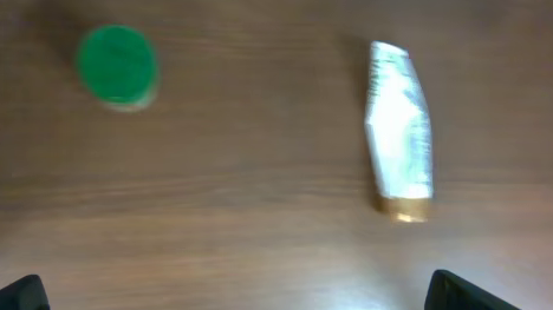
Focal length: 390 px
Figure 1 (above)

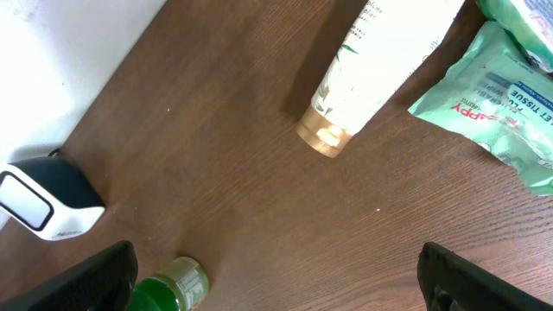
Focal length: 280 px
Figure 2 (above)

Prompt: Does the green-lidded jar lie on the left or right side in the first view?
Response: left

